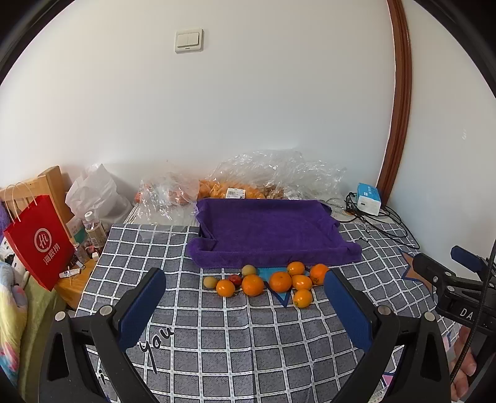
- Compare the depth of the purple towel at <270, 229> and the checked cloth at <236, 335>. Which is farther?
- I'd go with the purple towel.
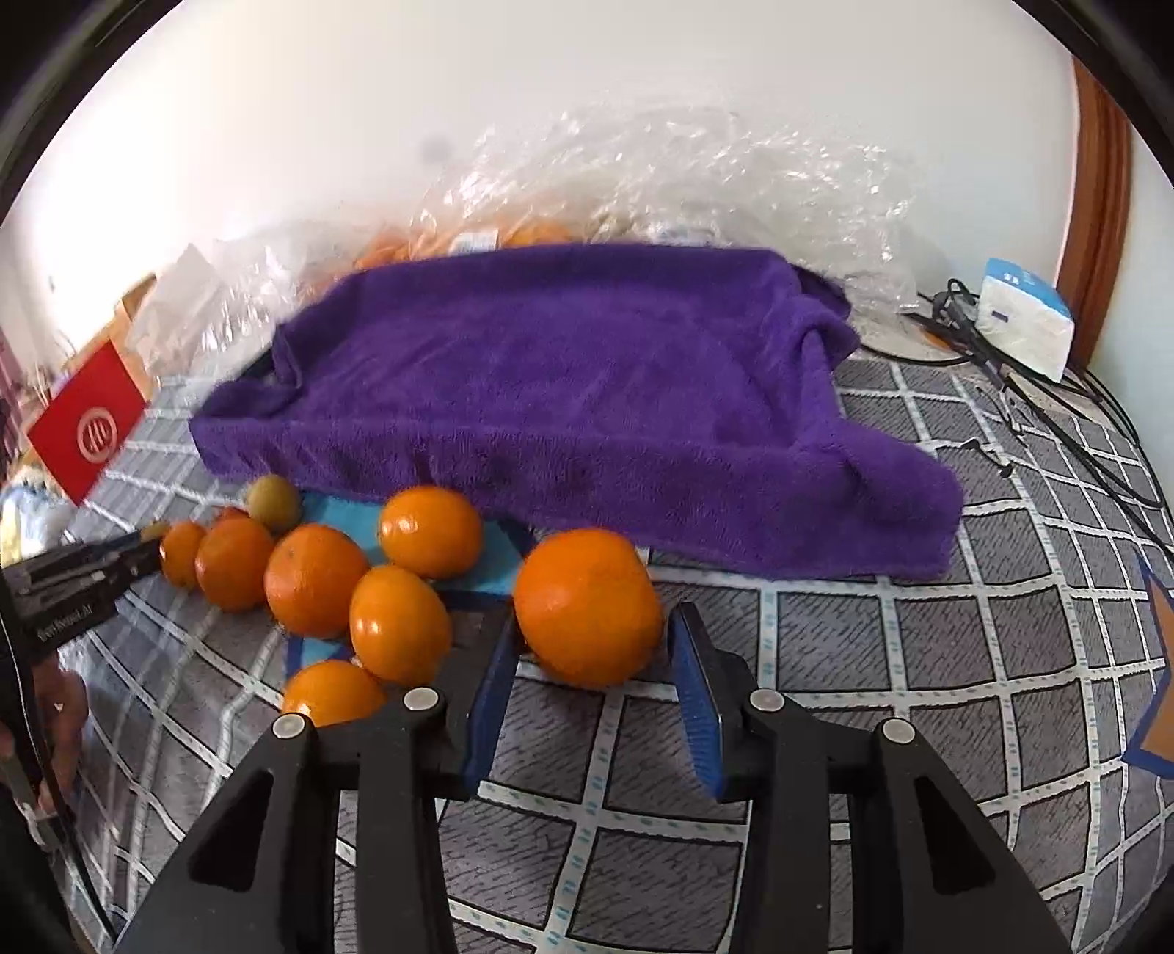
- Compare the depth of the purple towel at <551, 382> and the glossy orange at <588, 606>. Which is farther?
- I'd go with the purple towel.
